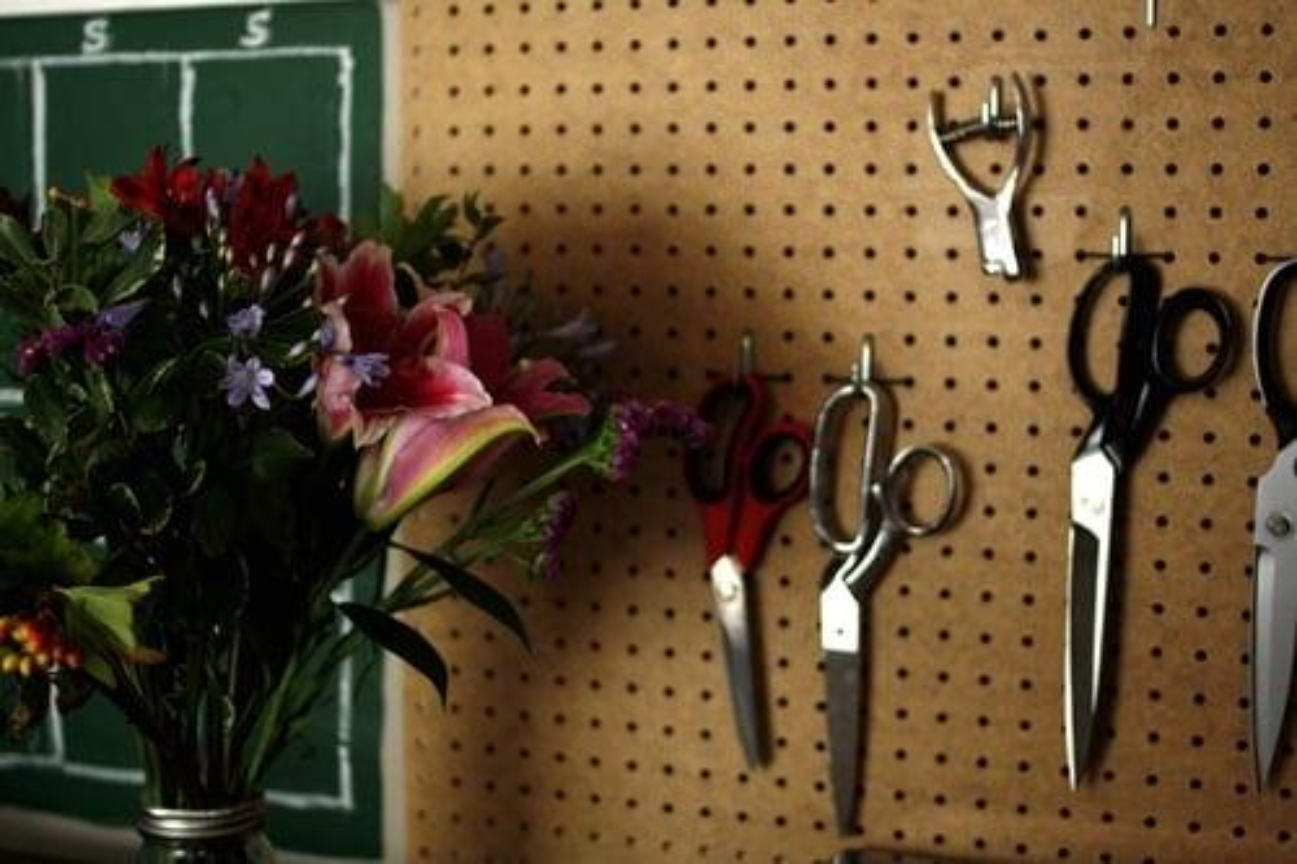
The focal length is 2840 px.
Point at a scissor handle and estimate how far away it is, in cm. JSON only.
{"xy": [725, 455], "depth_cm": 164.2}
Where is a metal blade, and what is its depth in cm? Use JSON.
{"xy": [1088, 603], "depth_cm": 155.6}
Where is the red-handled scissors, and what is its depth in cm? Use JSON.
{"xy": [743, 517], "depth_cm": 162.6}
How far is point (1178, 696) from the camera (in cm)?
156.7
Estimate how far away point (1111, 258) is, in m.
1.56
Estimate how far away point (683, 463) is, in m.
1.65
